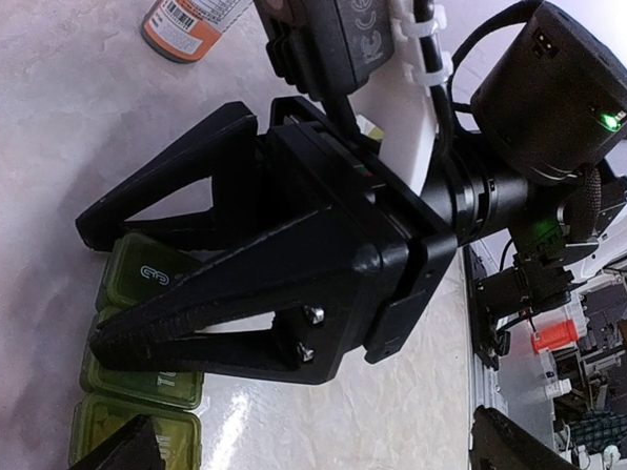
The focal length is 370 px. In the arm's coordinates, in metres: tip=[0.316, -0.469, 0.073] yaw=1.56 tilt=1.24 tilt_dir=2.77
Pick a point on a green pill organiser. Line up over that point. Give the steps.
Green pill organiser: at (146, 384)
Spot straight below the gripper: (199, 447)
Gap right in the picture ≈ -0.035 m
Gap up in the picture ≈ 0.015 m
Picture right, in the arm's axes = (cos(yaw), sin(yaw)) = (cos(1.56), sin(1.56)) = (0.011, 1.000)
Picture up, in the arm's axes = (-sin(yaw), cos(yaw)) = (-1.000, 0.011)
Move = gap right * picture right + gap up * picture up = -0.035 * (0.011, 1.000) + 0.015 * (-1.000, 0.011) = (-0.015, -0.035) m
Goal = tip + move = (0.316, -0.469) + (-0.015, -0.035) = (0.301, -0.504) m
Length of the move = sqrt((-0.015)^2 + (-0.035)^2) = 0.038 m
Lined up before the move (within 0.02 m)? 0.038 >= 0.02, so no
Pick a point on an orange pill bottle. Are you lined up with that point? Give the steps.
Orange pill bottle: at (188, 24)
Spot straight below the gripper: (199, 447)
Gap right in the picture ≈ -0.076 m
Gap up in the picture ≈ 0.211 m
Picture right, in the arm's axes = (cos(yaw), sin(yaw)) = (cos(1.56), sin(1.56)) = (0.011, 1.000)
Picture up, in the arm's axes = (-sin(yaw), cos(yaw)) = (-1.000, 0.011)
Move = gap right * picture right + gap up * picture up = -0.076 * (0.011, 1.000) + 0.211 * (-1.000, 0.011) = (-0.212, -0.074) m
Goal = tip + move = (0.316, -0.469) + (-0.212, -0.074) = (0.104, -0.543) m
Length of the move = sqrt((-0.212)^2 + (-0.074)^2) = 0.225 m
Lined up (within 0.02 m)? 0.225 >= 0.02, so no
